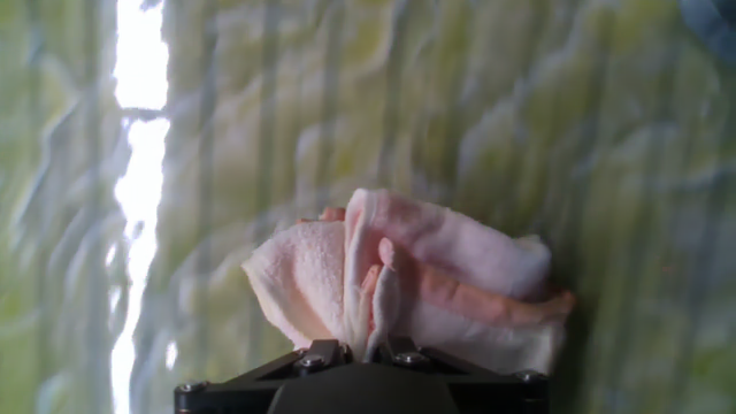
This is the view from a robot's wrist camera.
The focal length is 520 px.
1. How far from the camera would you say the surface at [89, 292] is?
37.3 centimetres.
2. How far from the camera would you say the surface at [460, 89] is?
31.9 centimetres.
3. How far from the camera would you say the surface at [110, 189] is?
35.8 centimetres.
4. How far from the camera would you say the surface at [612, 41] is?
30.5 centimetres.
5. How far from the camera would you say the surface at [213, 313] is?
36.5 centimetres.
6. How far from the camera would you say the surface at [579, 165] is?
31.9 centimetres.
